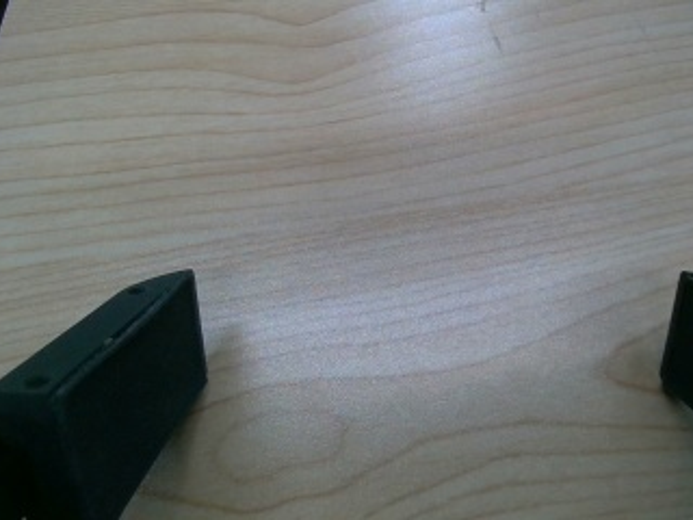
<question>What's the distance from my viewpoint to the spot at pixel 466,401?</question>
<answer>Roughly 0.095 meters.</answer>
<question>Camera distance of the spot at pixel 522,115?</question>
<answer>I'd estimate 0.125 meters.</answer>
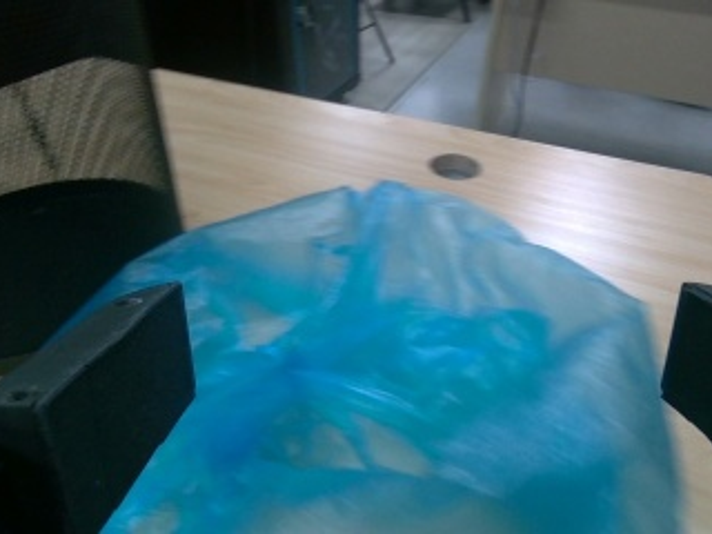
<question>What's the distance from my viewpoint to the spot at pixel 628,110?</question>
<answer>Roughly 2.060 meters.</answer>
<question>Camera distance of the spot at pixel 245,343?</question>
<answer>I'd estimate 0.279 meters.</answer>
